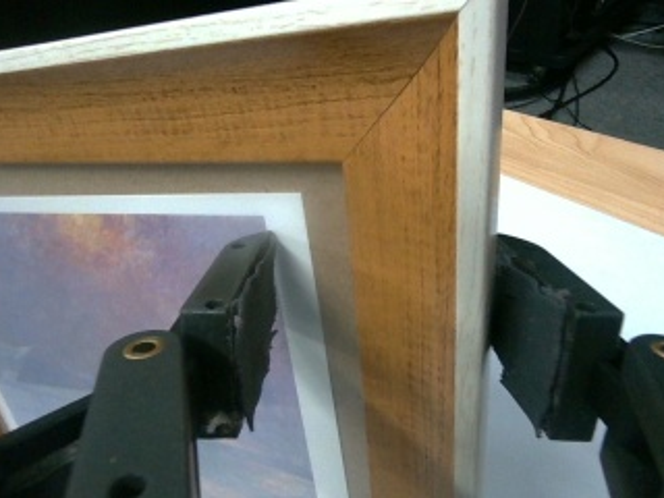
(1) Can you tell how far the spot at [202, 343] is from the camera? (in cm) No need to be exact.
Solution: 7
(2) Camera distance of the spot at [237, 469]? (in cm) No need to be exact.
Solution: 15
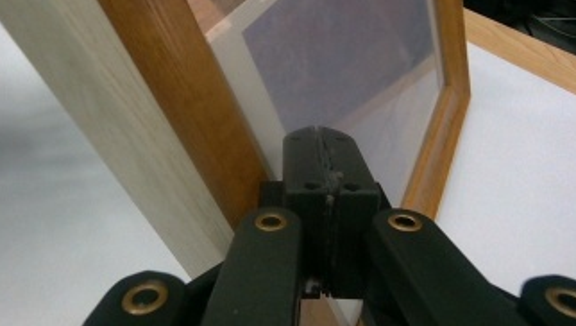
(3) Can you tell how far the spot at [183, 113] is from the camera? (in cm) No need to be exact.
Solution: 8
(4) Camera distance of the spot at [81, 156]? (in cm) No need to be exact.
Solution: 26
